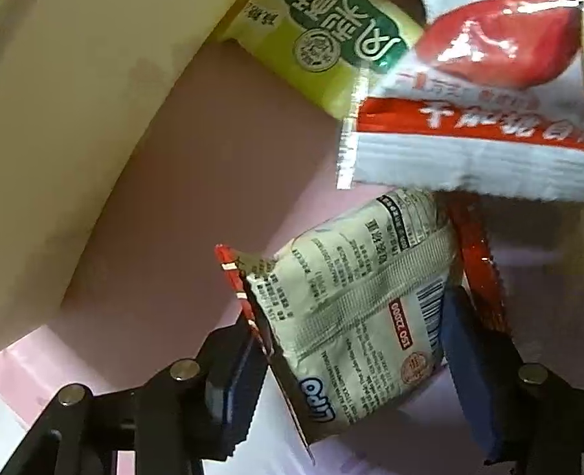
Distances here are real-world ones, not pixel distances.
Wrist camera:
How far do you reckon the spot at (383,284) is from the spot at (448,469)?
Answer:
approx. 7.9 centimeters
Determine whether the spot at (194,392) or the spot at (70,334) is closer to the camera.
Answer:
the spot at (194,392)
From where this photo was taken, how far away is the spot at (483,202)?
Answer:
approx. 10.3 centimeters
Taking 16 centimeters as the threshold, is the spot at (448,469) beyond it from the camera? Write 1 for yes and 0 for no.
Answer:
0
